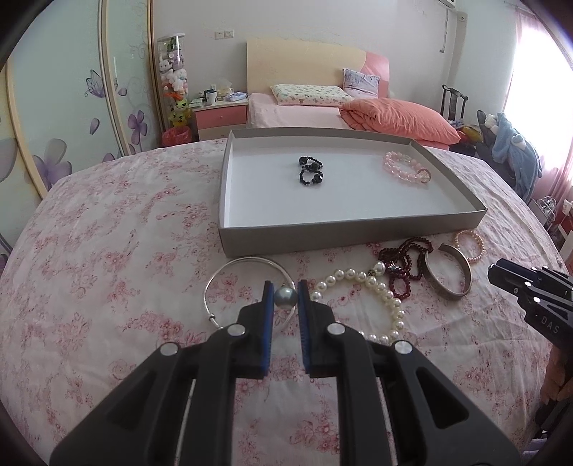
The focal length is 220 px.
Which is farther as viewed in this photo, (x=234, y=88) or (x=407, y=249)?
(x=234, y=88)

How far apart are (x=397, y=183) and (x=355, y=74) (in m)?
2.060

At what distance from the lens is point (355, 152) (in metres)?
0.326

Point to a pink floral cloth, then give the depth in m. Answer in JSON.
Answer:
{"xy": [107, 251], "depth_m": 0.175}

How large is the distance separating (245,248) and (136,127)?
68.62 inches

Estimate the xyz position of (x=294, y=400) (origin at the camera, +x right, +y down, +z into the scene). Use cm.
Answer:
(0.6, 10.3, 10.8)

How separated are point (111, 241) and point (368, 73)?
2.465 m

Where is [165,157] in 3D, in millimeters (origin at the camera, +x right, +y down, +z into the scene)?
(-198, -127, 309)

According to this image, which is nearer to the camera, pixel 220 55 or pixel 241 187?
pixel 241 187

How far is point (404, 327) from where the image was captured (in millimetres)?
141

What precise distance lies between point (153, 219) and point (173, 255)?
0.064m

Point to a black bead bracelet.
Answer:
(310, 171)

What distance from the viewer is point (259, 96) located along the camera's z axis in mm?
1656

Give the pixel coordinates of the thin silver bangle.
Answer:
(229, 272)

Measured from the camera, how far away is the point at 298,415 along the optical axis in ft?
0.329

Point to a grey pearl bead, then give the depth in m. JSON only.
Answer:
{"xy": [285, 297], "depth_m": 0.122}

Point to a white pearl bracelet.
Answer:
[379,290]

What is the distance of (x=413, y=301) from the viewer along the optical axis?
15.7 centimetres

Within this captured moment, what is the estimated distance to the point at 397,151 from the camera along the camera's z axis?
33.8 centimetres

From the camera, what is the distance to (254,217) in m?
0.213

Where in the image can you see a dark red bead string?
(402, 259)

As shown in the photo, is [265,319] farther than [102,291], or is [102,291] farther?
[102,291]

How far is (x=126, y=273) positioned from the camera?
0.160 meters
